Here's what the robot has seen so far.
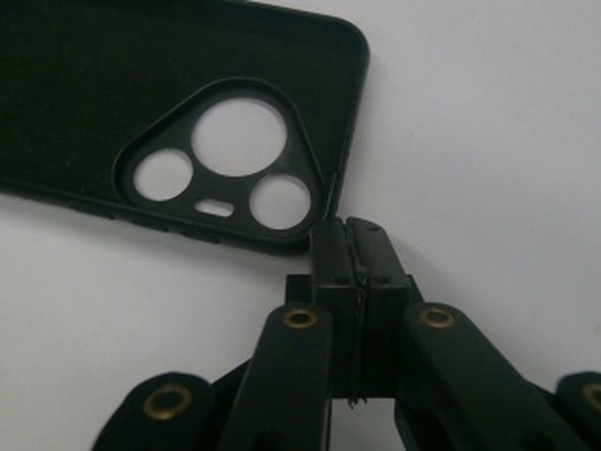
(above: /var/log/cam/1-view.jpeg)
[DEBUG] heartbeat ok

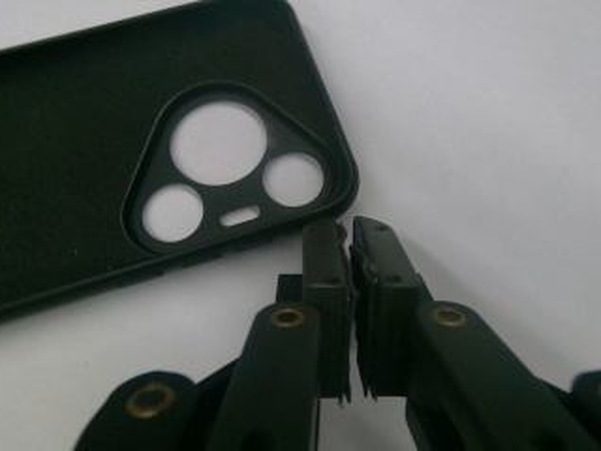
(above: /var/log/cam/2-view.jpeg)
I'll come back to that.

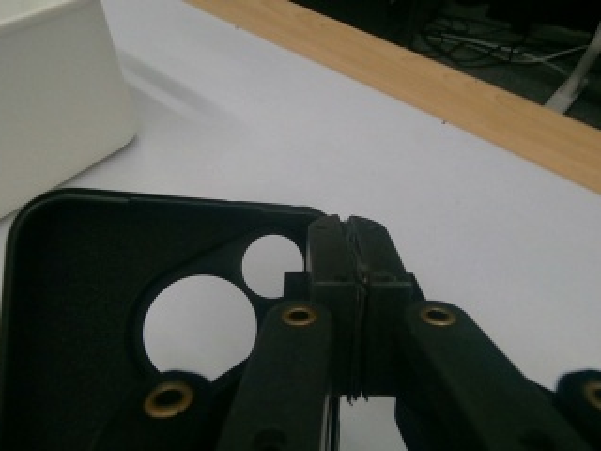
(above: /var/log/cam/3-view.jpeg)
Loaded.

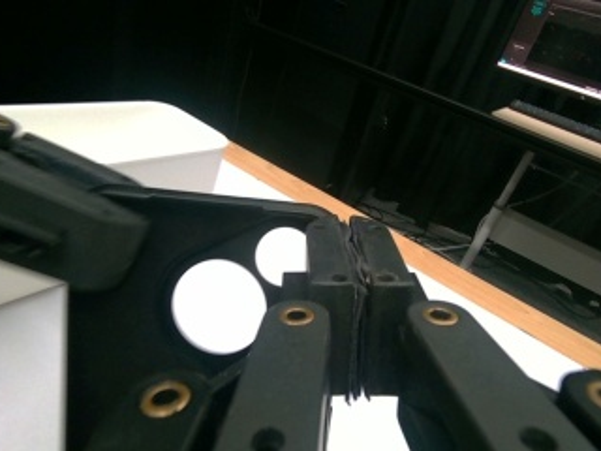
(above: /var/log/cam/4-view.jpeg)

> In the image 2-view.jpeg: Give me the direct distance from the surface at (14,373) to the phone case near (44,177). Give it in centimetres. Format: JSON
{"estimate_cm": 5.0}
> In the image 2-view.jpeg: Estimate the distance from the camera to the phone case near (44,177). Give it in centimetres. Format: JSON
{"estimate_cm": 10.4}
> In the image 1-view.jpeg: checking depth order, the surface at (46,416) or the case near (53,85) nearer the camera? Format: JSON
{"estimate": "surface at (46,416)"}
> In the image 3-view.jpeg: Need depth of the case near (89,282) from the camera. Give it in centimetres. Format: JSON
{"estimate_cm": 10.1}
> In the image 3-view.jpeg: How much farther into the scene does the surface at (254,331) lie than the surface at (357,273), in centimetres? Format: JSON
{"estimate_cm": 10.9}
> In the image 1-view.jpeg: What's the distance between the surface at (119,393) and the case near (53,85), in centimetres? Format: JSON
{"estimate_cm": 9.7}
